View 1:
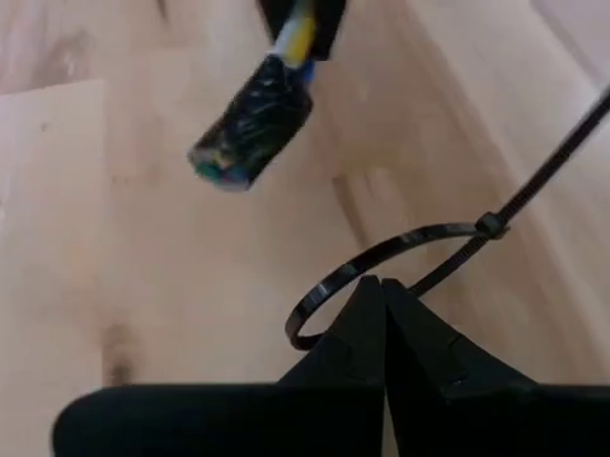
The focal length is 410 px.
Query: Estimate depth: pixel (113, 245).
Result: About 4.2 inches
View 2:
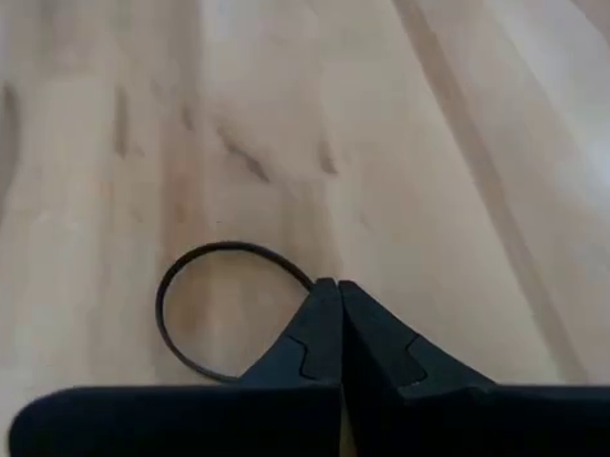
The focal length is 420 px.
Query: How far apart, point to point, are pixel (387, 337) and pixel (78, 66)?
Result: About 7.7 inches
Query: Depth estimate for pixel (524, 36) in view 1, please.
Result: About 5.5 inches
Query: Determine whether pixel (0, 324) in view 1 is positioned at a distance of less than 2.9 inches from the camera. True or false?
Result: False
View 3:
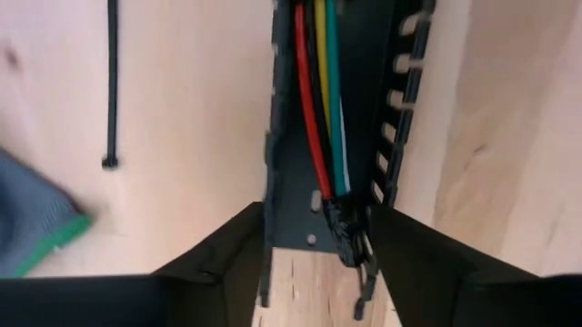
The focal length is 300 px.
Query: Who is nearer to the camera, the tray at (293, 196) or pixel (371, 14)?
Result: Pixel (371, 14)
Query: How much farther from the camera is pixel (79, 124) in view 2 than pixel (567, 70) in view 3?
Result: 1.4 inches
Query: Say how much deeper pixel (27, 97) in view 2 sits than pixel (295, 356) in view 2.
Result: About 4.6 inches
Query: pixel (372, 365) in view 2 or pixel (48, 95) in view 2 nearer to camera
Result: Pixel (372, 365) in view 2
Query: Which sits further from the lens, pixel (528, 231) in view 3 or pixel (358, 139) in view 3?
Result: Pixel (528, 231) in view 3
